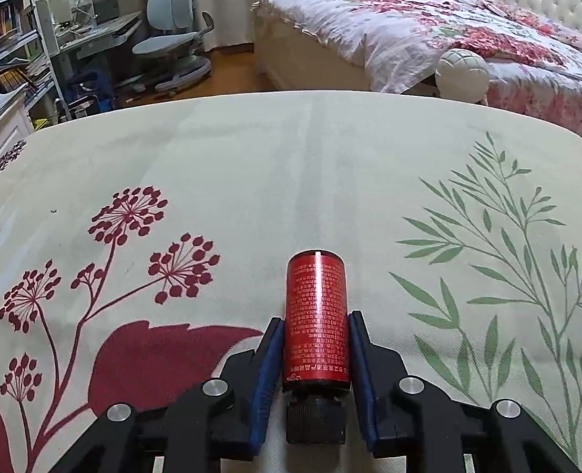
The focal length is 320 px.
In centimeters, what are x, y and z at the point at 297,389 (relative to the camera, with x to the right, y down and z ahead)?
(0.1, 4.7, 9.2)

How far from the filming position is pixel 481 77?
0.397 m

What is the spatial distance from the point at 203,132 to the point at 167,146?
31 mm

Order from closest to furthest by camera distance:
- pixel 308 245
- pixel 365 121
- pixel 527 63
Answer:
pixel 308 245 → pixel 365 121 → pixel 527 63

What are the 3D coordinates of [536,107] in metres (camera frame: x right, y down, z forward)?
(0.540, -0.297, 0.523)

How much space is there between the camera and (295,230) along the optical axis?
0.170m

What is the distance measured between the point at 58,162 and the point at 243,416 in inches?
12.13

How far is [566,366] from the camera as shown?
4.02 inches

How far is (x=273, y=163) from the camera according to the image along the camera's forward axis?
0.212m

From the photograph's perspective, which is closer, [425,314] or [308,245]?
[425,314]

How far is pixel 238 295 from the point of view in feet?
0.475

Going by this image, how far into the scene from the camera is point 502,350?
0.376 ft

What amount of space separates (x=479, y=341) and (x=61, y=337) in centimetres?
20.3

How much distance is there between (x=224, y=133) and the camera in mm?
246

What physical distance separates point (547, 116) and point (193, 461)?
0.866 meters

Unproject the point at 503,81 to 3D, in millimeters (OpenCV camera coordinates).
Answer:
(398, -301, 464)

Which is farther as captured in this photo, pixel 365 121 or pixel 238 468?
pixel 365 121

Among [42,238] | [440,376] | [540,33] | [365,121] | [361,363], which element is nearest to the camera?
[361,363]

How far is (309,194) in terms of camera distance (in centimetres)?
18.9

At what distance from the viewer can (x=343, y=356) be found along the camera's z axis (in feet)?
0.316

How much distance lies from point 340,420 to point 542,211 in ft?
0.633

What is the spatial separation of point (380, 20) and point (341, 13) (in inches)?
7.62

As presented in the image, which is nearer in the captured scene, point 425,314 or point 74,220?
point 425,314
